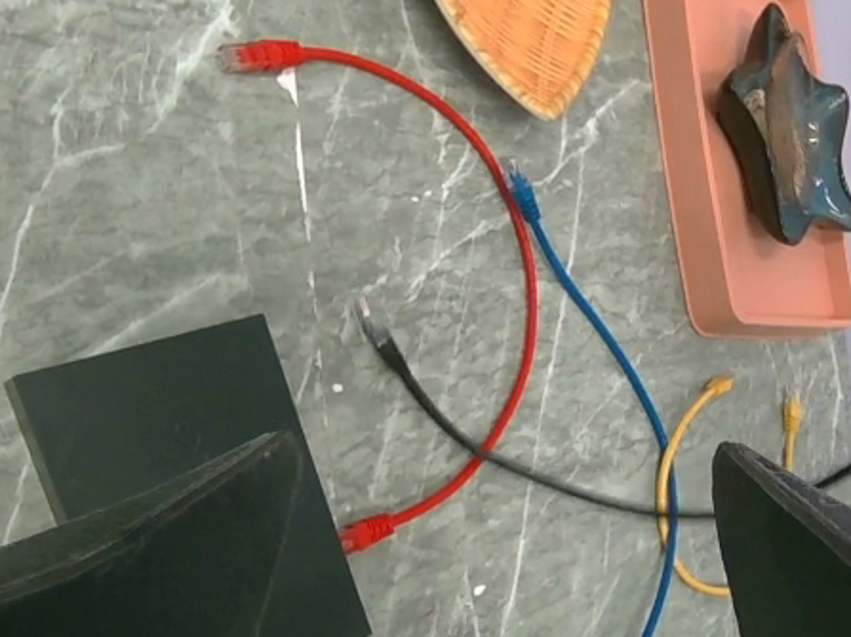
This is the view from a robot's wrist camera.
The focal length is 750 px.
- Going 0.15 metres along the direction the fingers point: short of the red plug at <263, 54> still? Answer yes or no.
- Yes.
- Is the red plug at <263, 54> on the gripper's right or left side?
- Left.
